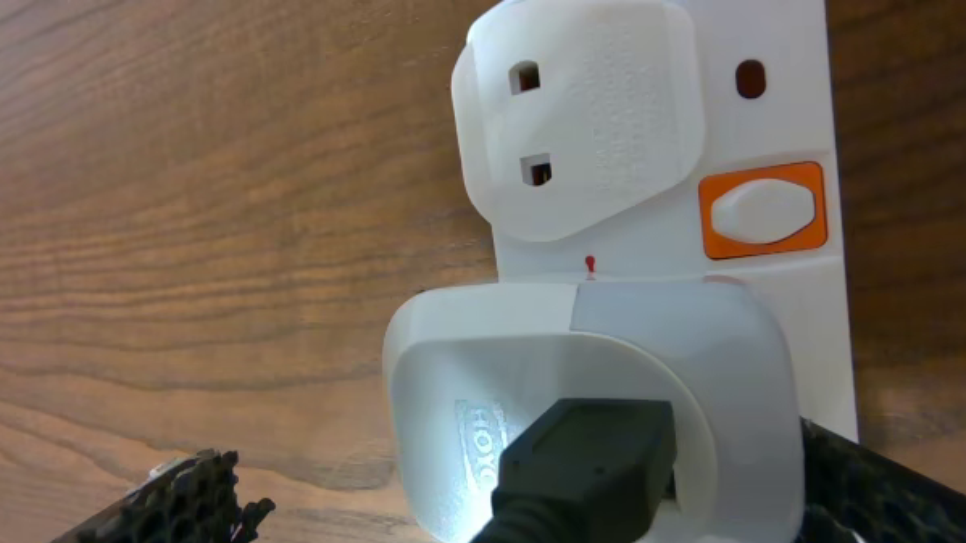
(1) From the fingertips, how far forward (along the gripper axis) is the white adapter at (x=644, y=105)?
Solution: approximately 2.7 centimeters
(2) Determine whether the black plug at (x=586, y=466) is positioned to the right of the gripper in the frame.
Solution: yep
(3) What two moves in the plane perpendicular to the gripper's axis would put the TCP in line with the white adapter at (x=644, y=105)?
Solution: 3.0 centimeters to the right, 6.2 centimeters up
